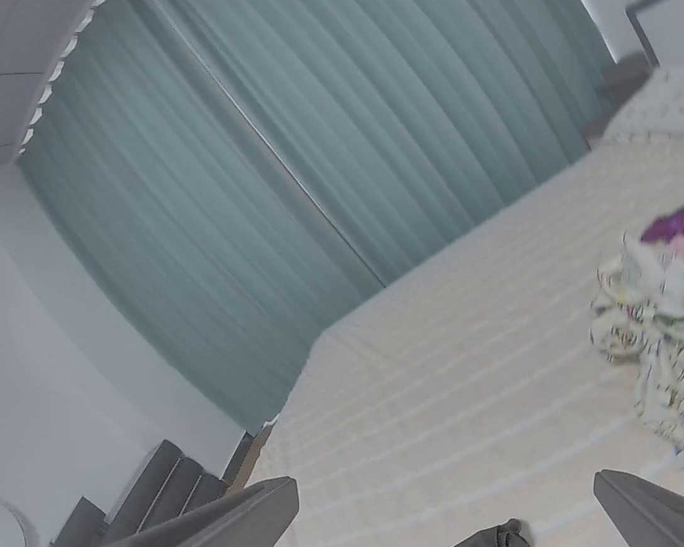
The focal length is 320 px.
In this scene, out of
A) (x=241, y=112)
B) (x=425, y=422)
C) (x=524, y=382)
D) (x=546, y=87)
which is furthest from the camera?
(x=241, y=112)

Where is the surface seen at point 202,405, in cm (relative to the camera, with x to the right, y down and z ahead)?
(-108.0, 92.8, 231.4)

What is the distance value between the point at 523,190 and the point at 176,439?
2.601 meters

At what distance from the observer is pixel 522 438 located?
1.176 ft

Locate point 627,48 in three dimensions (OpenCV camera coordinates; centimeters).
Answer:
(119.5, -112.0, 97.3)

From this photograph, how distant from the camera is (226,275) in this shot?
201.1cm

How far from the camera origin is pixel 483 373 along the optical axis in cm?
53.1

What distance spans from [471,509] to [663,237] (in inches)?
19.37

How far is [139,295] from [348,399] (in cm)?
198.0

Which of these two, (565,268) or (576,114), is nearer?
(565,268)

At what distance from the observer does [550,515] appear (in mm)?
244

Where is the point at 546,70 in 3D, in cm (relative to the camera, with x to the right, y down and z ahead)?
(90.5, -103.1, 125.7)

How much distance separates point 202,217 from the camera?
1.908 metres

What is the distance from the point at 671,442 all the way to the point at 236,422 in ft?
8.903

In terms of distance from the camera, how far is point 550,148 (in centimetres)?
136.6

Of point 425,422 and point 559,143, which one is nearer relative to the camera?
point 425,422

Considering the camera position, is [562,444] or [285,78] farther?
[285,78]

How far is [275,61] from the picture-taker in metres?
1.524

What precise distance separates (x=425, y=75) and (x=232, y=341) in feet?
6.277

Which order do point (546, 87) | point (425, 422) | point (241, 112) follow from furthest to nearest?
point (241, 112) → point (546, 87) → point (425, 422)

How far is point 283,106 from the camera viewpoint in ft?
5.233

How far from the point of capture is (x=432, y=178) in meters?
1.559

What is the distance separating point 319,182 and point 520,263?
117.9 centimetres
